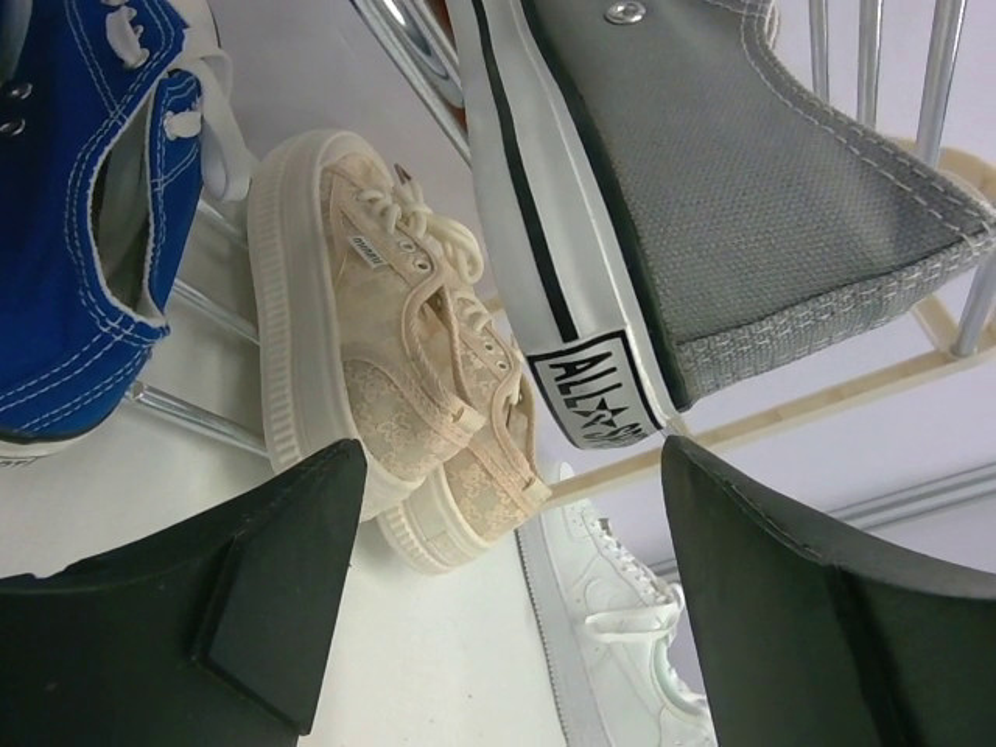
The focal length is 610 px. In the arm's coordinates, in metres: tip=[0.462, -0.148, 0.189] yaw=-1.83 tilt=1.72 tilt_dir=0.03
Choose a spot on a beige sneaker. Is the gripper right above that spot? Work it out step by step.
Beige sneaker: at (354, 260)
Spot straight below the gripper: (44, 647)
Gap right in the picture ≈ -0.026 m, after correcting for the viewing angle (in raw pixels, the point is right of the landing spot)
Gap up in the picture ≈ 0.169 m
Picture right, in the arm's axes = (cos(yaw), sin(yaw)) = (cos(-1.83), sin(-1.83)) = (-0.256, -0.967)
Picture up, in the arm's axes = (-sin(yaw), cos(yaw)) = (0.967, -0.256)
Move = gap right × picture right + gap up × picture up = -0.026 × (-0.256, -0.967) + 0.169 × (0.967, -0.256) = (0.170, -0.018) m
New position = tip + move = (0.462, -0.148) + (0.170, -0.018) = (0.632, -0.166) m
Length of the move = √(0.170² + (-0.018)²) = 0.171 m
Lined up (within 0.02 m)? 0.171 ≥ 0.02, so no
